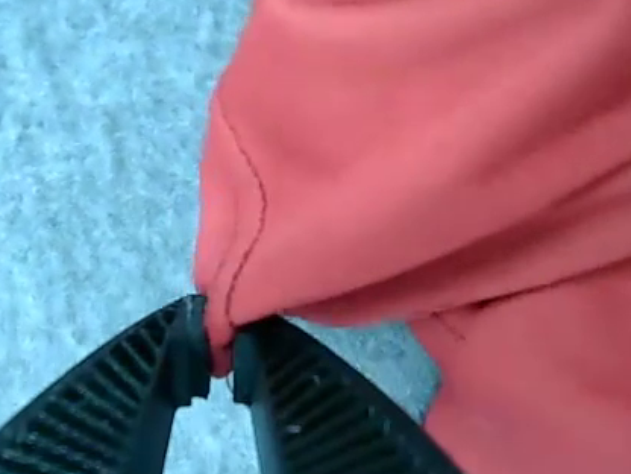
1. Is the spot at pixel (x=70, y=167) nearer to the point the photo was taken from than the spot at pixel (x=155, y=334)?
No
2. Estimate the camera's range to the spot at pixel (x=64, y=38). No need to be exact.
Approx. 155 mm
3. Depth to the spot at pixel (x=85, y=61), please. No need to be exact.
Approx. 155 mm
4. Note to self: check how much farther the spot at pixel (x=43, y=356) is from the camera than the spot at pixel (x=69, y=458). No need to be exact.
Approx. 80 mm
5. What's the depth to the spot at pixel (x=140, y=17)? No need to be exact.
Approx. 152 mm
